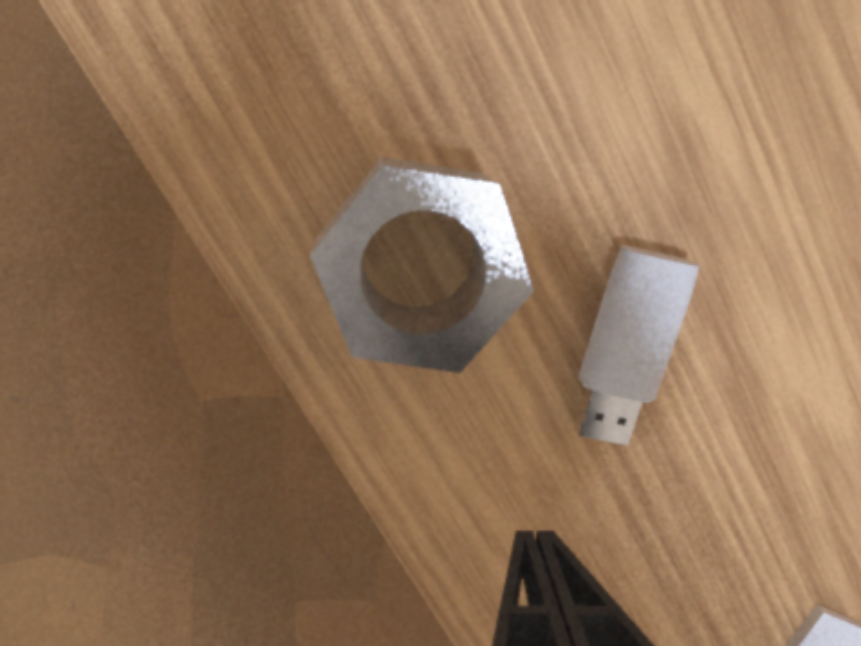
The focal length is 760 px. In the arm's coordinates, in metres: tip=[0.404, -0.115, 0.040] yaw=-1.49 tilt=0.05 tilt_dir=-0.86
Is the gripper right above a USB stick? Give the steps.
USB stick: pixel (632, 340)
Spot straight below the gripper: (508, 478)
Gap right in the picture ≈ 0.023 m
Gap up in the picture ≈ 0.038 m
Picture right, in the arm's axes = (cos(yaw), sin(yaw)) = (cos(-1.49), sin(-1.49)) = (0.081, -0.997)
Picture up, in the arm's axes = (-sin(yaw), cos(yaw)) = (0.997, 0.081)
Move = gap right × picture right + gap up × picture up = 0.023 × (0.081, -0.997) + 0.038 × (0.997, 0.081) = (0.040, -0.020) m
Target = tip + move = (0.404, -0.115) + (0.040, -0.020) = (0.444, -0.135) m
Distance to move = √(0.040² + (-0.020)²) = 0.045 m
Lined up (within 0.02 m)? 0.045 ≥ 0.02, so no
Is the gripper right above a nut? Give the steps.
Nut: pixel (444, 320)
Spot straight below the gripper: (508, 478)
Gap right in the picture ≈ -0.017 m
Gap up in the picture ≈ 0.046 m
Picture right, in the arm's axes = (cos(yaw), sin(yaw)) = (cos(-1.49), sin(-1.49)) = (0.081, -0.997)
Picture up, in the arm's axes = (-sin(yaw), cos(yaw)) = (0.997, 0.081)
Move = gap right × picture right + gap up × picture up = -0.017 × (0.081, -0.997) + 0.046 × (0.997, 0.081) = (0.044, 0.021) m
Target = tip + move = (0.404, -0.115) + (0.044, 0.021) = (0.448, -0.094) m
Distance to move = √(0.044² + 0.021²) = 0.049 m
Lined up (within 0.02 m)? 0.049 ≥ 0.02, so no
